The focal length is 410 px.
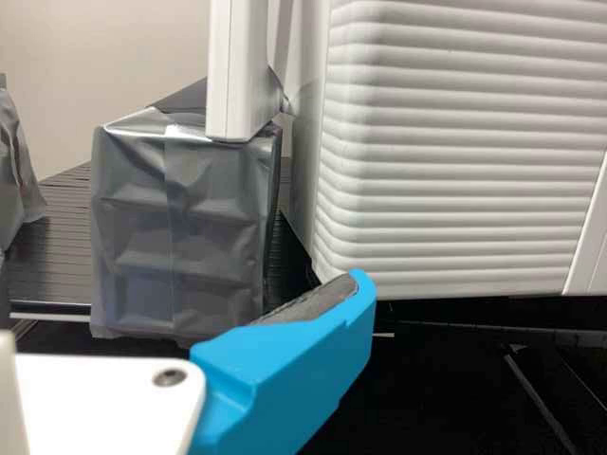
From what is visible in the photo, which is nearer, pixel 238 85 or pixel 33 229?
pixel 238 85

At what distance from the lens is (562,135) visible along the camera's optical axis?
18.3 cm

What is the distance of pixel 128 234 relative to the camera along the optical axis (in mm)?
213

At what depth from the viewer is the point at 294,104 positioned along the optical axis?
274 millimetres

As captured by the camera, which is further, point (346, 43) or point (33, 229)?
point (33, 229)

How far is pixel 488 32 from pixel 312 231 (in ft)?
0.40

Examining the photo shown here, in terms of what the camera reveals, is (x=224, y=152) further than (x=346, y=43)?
Yes

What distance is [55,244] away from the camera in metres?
0.35

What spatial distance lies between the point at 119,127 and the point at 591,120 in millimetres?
212

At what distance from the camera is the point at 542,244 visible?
201 millimetres

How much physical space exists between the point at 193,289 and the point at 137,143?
0.265ft

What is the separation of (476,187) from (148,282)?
17.2 cm

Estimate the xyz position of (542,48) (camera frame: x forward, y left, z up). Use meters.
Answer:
(0.170, -0.097, 0.073)

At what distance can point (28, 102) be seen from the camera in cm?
73.6

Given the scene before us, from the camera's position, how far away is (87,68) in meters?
0.70

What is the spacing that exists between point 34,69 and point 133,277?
0.68 meters

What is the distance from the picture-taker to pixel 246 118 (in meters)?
0.18

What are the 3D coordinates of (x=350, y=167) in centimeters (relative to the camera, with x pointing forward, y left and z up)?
(18.2, -2.1, 2.7)

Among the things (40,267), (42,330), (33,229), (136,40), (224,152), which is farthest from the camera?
(136,40)

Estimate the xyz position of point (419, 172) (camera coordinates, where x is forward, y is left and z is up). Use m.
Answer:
(0.183, -0.051, 0.025)

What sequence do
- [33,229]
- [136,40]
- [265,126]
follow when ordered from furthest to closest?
1. [136,40]
2. [33,229]
3. [265,126]

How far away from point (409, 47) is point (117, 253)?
0.561 ft

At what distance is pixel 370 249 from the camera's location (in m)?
0.19
